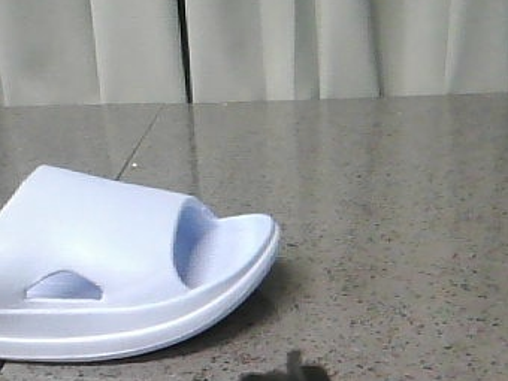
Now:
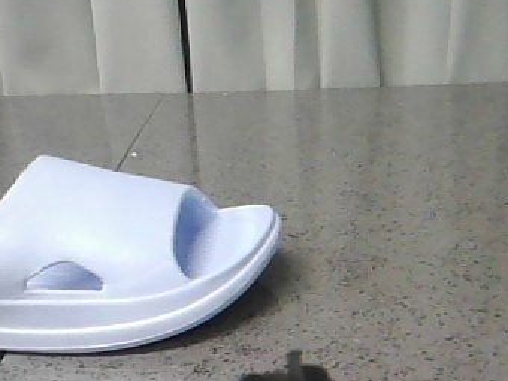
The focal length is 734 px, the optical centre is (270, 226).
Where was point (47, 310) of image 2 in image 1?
[46, 318]
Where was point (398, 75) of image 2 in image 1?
[396, 85]
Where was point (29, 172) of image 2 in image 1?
[29, 182]
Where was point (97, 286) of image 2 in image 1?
[97, 295]
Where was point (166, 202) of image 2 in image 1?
[166, 211]
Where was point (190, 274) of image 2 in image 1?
[189, 283]
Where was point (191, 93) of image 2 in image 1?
[191, 103]
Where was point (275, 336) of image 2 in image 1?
[274, 345]
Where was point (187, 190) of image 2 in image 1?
[187, 200]
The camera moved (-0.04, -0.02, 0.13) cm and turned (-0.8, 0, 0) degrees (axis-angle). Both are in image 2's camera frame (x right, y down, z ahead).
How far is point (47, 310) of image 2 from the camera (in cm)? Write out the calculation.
In image 1: (46, 318)
Lens distortion: small
Corrected for the turn = (46, 318) rotated by (0.8, 0, 0) degrees = (46, 308)
Parallax in y = 308 − 310 = -2 px, too small to triangulate
Estimated depth ≈ 30.4 cm
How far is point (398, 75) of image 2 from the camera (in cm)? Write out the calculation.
In image 1: (396, 85)
Lens distortion: small
Corrected for the turn = (396, 85) rotated by (0.8, 0, 0) degrees = (396, 74)
Parallax in x = 396 − 398 = -2 px, too small to triangulate
Estimated depth ≈ 73.6 cm
